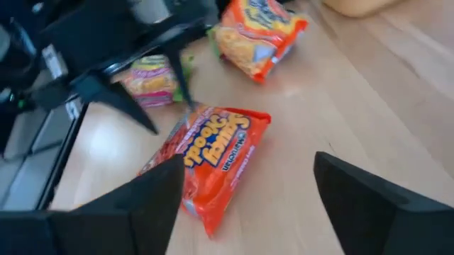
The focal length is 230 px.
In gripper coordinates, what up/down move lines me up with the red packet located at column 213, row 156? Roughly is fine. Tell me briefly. Move the gripper 57 millimetres down.
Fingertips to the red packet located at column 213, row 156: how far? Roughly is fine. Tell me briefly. approx 135 millimetres
